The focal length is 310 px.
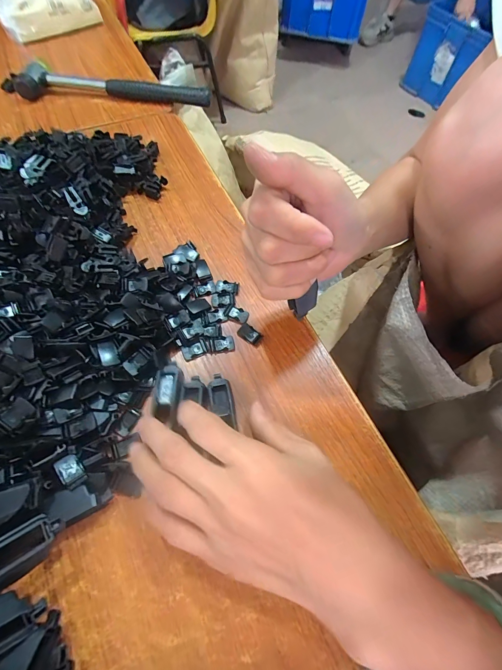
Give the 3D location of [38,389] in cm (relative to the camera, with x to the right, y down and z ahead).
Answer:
(-14.1, 3.6, 20.8)

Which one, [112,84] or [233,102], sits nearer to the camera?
[112,84]

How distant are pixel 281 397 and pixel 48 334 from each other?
17.5 cm

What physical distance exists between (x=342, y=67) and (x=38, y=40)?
179.6 cm

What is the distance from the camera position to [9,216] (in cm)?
25.3

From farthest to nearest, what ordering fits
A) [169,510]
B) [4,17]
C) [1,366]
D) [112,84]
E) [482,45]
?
1. [482,45]
2. [4,17]
3. [112,84]
4. [1,366]
5. [169,510]

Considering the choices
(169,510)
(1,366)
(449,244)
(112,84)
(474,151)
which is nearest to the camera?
(169,510)

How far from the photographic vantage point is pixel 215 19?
1196 mm

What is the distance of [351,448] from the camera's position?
0.223m

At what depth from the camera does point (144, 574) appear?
0.185m

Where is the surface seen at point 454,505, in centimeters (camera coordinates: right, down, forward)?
(23.1, 19.4, 35.5)

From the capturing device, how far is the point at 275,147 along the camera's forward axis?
2.857 ft

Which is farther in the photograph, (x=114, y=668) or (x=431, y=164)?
(x=431, y=164)

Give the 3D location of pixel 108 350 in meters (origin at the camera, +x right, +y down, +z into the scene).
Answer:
(-0.112, 0.012, 0.246)

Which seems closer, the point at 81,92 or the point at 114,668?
the point at 114,668

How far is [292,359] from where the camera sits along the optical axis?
0.250 m

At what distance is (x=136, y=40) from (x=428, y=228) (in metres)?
1.447

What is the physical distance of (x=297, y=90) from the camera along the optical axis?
1577mm

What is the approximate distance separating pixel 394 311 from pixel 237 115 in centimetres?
151.1

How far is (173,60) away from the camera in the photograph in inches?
30.91

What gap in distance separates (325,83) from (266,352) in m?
1.966

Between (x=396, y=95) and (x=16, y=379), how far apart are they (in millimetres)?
2173

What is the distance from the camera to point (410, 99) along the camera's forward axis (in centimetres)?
166.1
